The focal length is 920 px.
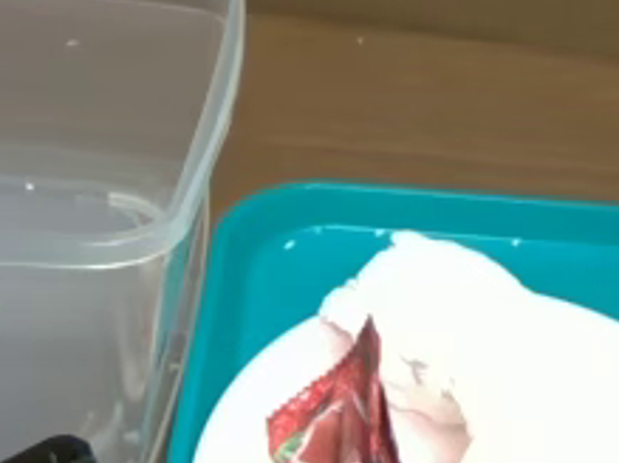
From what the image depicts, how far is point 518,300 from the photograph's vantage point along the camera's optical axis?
332mm

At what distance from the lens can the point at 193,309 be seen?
359 mm

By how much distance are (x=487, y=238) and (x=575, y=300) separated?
2.08 inches

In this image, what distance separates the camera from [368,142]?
0.489 metres

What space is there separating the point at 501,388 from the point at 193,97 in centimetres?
17.4

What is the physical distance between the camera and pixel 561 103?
0.548 metres

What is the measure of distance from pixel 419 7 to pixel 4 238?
0.426 metres

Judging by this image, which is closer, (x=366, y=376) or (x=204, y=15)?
(x=366, y=376)

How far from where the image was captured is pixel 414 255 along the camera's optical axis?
33.3cm

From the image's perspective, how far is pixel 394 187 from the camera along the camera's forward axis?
16.50 inches

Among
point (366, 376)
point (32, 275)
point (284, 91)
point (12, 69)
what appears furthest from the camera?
point (284, 91)

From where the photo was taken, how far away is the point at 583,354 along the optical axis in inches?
13.16

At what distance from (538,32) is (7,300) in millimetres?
455

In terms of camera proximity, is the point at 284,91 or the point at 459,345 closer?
the point at 459,345

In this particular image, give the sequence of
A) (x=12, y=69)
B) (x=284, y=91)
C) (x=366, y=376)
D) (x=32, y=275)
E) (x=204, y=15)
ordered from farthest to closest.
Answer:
(x=284, y=91)
(x=12, y=69)
(x=204, y=15)
(x=366, y=376)
(x=32, y=275)

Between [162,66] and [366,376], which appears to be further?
[162,66]

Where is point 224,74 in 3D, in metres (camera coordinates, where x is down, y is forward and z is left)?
(-0.051, 0.308, 0.026)

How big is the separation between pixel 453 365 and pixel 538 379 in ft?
0.137

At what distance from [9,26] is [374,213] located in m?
0.161

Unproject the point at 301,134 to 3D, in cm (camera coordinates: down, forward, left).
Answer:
(-5.1, 49.1, 0.3)

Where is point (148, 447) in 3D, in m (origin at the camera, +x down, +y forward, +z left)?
(0.063, 0.297, 0.045)

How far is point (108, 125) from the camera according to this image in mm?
405

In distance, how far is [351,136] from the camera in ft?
1.618
